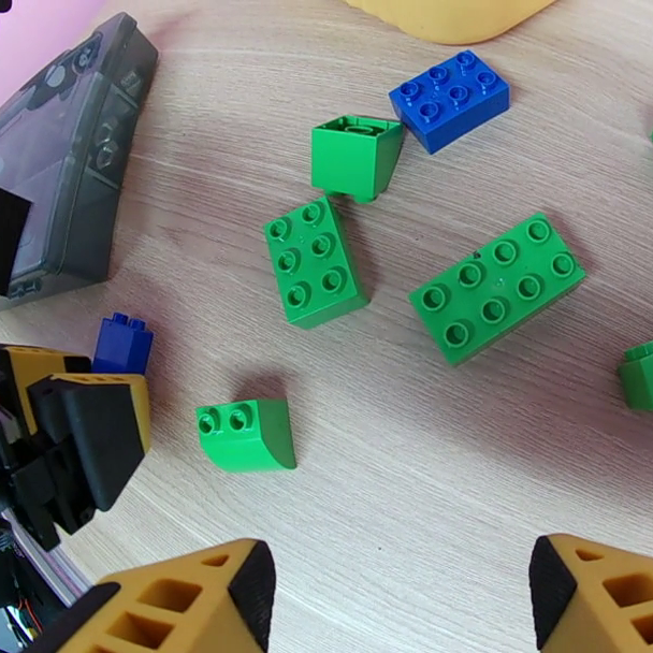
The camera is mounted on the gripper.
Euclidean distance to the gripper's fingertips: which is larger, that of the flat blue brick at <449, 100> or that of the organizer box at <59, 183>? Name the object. The organizer box.
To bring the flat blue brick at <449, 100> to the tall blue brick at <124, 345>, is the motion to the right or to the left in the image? Left.
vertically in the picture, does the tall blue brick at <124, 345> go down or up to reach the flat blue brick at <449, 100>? Up.
